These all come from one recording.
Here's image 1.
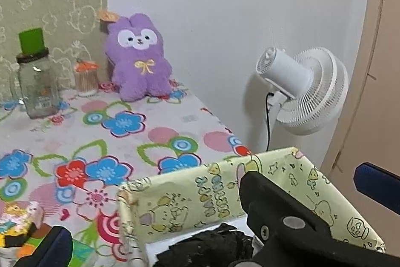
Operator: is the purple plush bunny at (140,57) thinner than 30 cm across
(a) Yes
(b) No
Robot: (a)
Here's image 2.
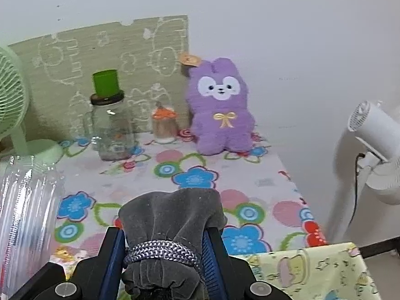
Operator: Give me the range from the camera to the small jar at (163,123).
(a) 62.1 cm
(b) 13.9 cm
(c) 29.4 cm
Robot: (a)
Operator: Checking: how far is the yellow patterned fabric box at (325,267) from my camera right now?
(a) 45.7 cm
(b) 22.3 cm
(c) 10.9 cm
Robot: (b)
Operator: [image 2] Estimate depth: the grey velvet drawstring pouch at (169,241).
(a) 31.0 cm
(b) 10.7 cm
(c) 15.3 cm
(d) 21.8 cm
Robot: (b)
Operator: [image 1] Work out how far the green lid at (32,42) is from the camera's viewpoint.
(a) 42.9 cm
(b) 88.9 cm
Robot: (a)
